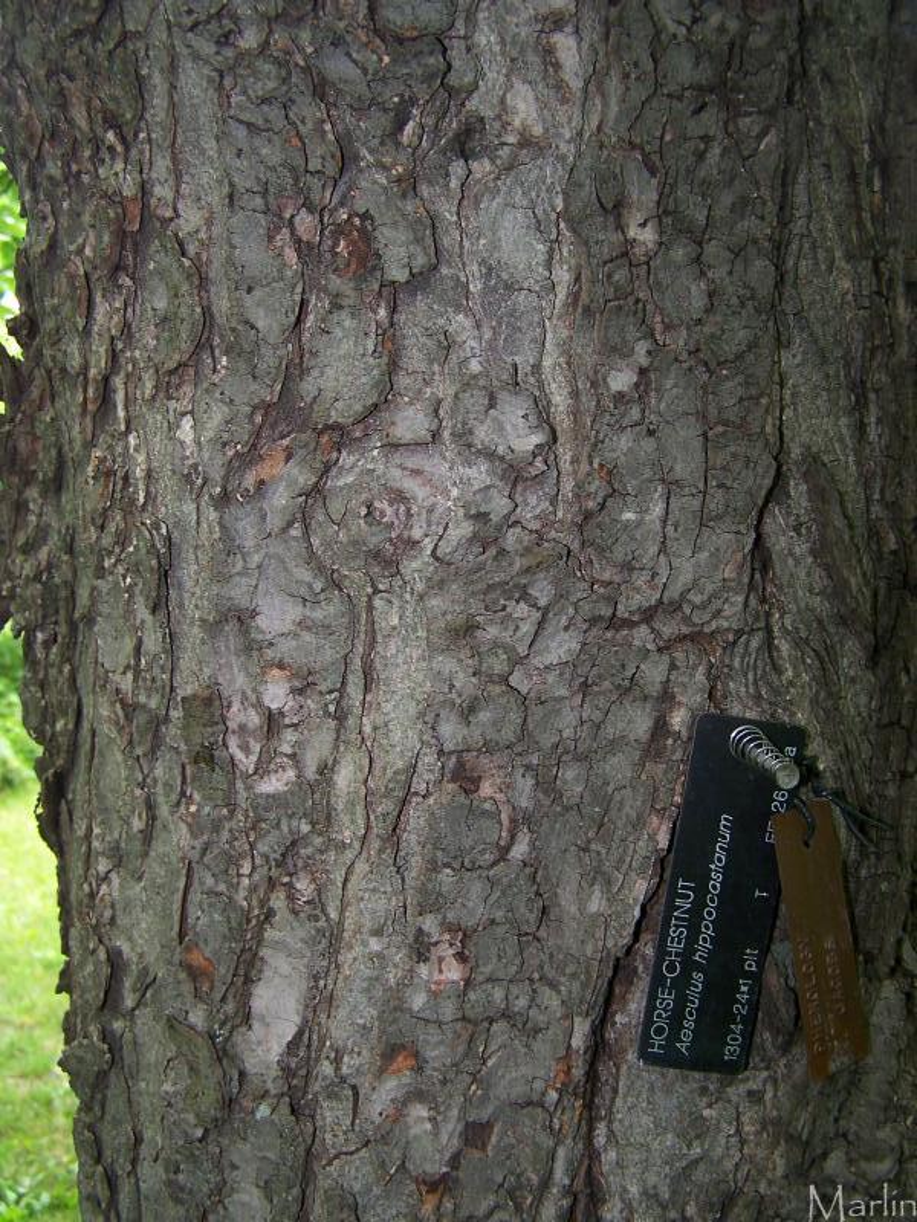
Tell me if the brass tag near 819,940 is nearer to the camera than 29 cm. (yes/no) No
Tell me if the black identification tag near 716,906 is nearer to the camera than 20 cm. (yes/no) No
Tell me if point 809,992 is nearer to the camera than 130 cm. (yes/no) Yes
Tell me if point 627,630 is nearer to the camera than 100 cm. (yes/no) Yes
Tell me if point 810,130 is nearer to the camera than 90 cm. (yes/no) Yes
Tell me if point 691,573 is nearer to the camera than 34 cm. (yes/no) No
